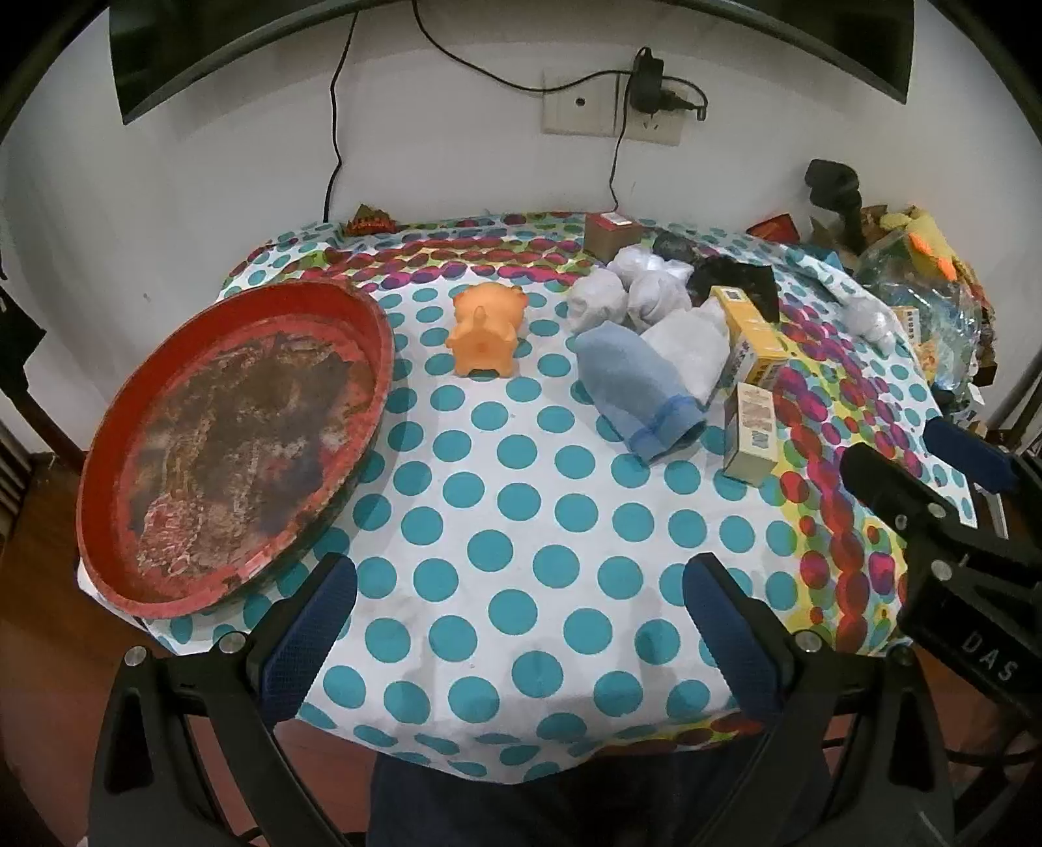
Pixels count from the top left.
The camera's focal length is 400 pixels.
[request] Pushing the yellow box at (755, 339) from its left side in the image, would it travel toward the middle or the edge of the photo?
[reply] the edge
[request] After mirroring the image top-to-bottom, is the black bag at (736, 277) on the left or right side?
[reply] right
